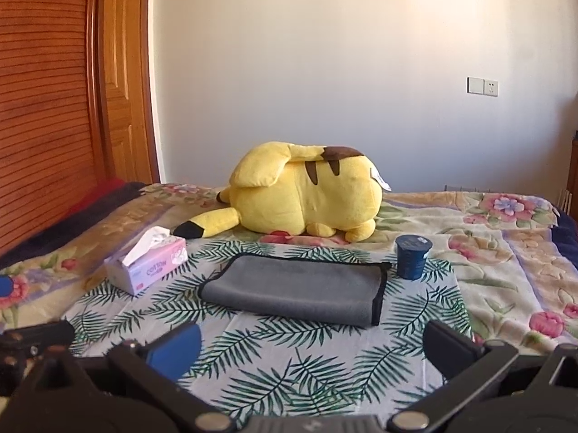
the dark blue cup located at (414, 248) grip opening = 5 centimetres
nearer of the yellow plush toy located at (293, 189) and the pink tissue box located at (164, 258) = the pink tissue box
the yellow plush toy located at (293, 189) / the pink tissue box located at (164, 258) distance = 33 centimetres
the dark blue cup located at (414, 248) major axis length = 8 centimetres
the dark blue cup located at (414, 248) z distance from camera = 55 centimetres
